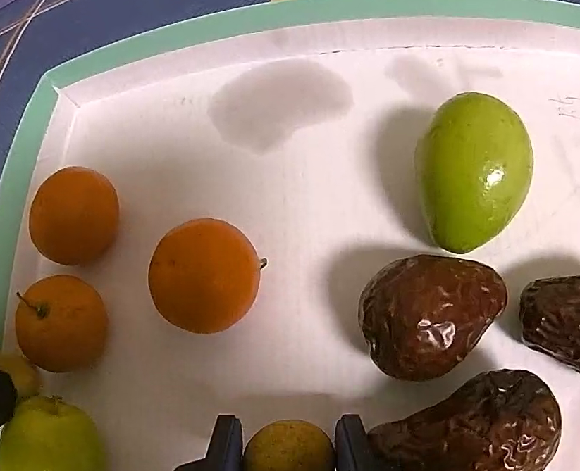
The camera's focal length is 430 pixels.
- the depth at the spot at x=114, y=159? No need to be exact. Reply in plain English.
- The depth at the spot at x=114, y=159 is 0.18 meters.
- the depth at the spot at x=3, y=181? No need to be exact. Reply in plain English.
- The depth at the spot at x=3, y=181 is 0.16 meters.
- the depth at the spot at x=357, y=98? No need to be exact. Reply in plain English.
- The depth at the spot at x=357, y=98 is 0.17 meters.
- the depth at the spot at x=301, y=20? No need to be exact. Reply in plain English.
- The depth at the spot at x=301, y=20 is 0.17 meters.
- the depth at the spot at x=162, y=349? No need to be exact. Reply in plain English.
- The depth at the spot at x=162, y=349 is 0.14 meters.
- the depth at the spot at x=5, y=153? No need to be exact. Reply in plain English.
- The depth at the spot at x=5, y=153 is 0.21 meters.
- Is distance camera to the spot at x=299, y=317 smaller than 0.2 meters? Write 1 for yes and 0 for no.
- 1
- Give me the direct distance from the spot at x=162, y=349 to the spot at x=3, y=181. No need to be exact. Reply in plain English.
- As the crow flies, the spot at x=162, y=349 to the spot at x=3, y=181 is 0.11 meters.
